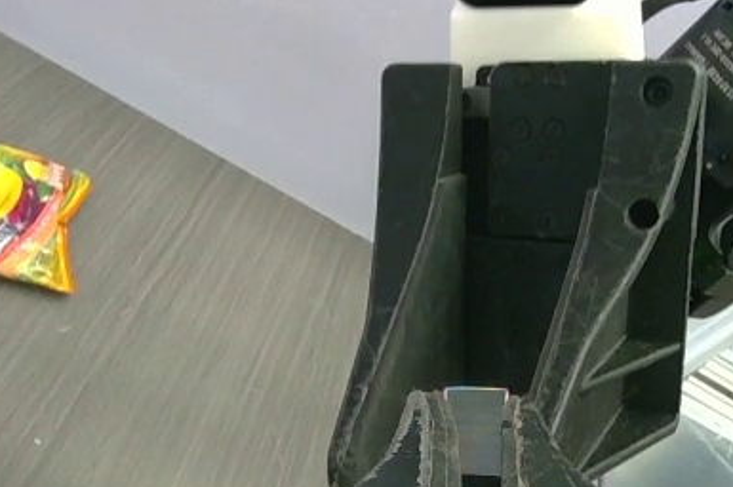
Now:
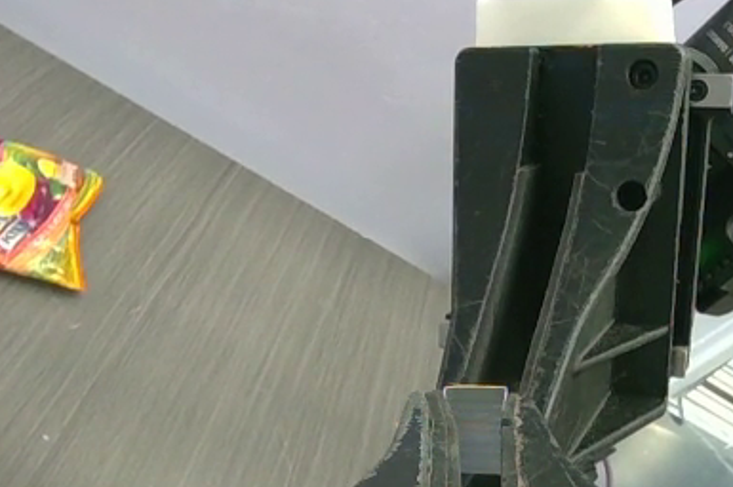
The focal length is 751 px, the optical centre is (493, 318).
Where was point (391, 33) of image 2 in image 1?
[378, 28]
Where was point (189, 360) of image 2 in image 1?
[180, 361]
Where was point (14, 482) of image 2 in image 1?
[6, 486]
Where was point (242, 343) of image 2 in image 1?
[233, 342]
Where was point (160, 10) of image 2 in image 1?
[146, 7]
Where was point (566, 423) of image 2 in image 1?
moved
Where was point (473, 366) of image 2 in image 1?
moved
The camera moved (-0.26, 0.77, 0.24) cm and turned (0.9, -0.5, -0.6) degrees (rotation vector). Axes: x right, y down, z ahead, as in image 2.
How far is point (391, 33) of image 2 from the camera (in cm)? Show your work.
Match in image 1: (378, 28)
Lens distortion: small
Corrected for the turn = (378, 28) rotated by (-0.9, 0.5, 0.6) degrees = (388, 41)
Parallax in y = 41 - 33 = 8 px, too small to triangulate
Depth: about 71.7 cm
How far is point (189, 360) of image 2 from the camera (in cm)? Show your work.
Match in image 1: (180, 361)
Lens distortion: small
Corrected for the turn = (180, 361) rotated by (-0.9, 0.5, 0.6) degrees = (187, 369)
Parallax in y = 369 - 360 = 9 px, too small to triangulate
Depth: about 57.9 cm
